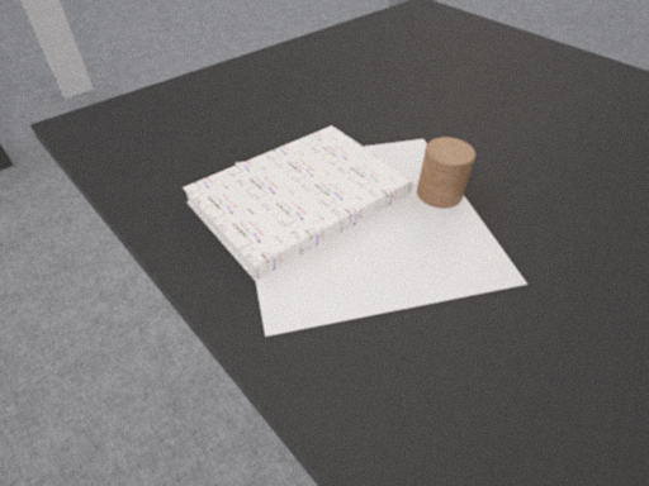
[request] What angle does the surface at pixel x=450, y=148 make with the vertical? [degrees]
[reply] 90°
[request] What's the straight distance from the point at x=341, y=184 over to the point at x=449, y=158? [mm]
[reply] 128 millimetres
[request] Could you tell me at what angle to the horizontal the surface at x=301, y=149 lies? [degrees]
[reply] 0°
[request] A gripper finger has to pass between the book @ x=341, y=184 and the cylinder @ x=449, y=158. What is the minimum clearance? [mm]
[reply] 9 millimetres
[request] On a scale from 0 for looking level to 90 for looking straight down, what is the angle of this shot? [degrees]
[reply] 46°
